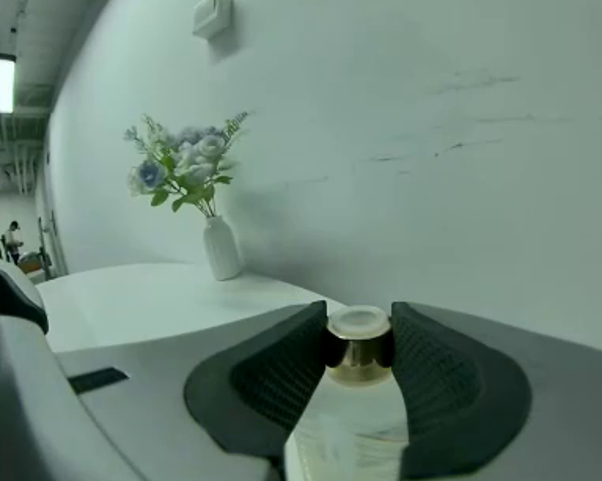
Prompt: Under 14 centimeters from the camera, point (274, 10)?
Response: no

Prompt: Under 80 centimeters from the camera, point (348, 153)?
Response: yes

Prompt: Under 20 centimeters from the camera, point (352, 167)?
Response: no

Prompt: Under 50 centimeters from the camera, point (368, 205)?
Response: yes

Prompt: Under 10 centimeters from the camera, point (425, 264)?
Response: no

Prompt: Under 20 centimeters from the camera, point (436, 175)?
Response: no

